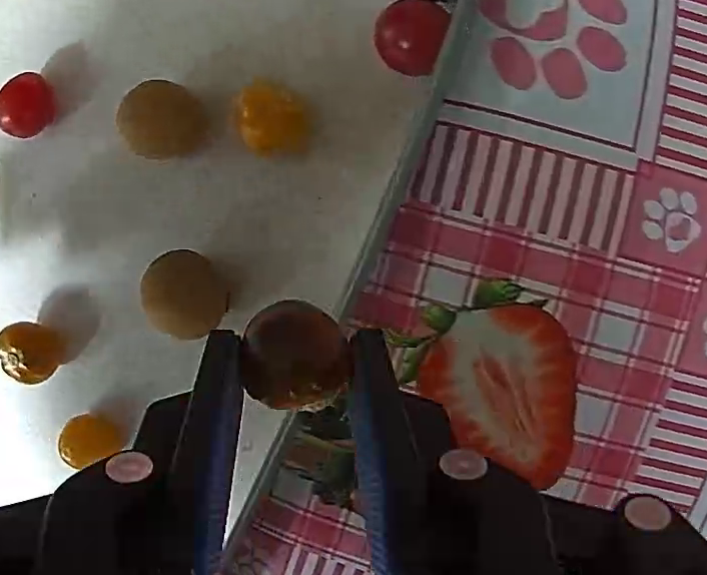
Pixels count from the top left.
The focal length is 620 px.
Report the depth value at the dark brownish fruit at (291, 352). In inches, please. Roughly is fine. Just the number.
5
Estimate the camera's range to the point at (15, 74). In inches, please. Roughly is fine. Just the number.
8
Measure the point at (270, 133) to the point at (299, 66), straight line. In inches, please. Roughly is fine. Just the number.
1
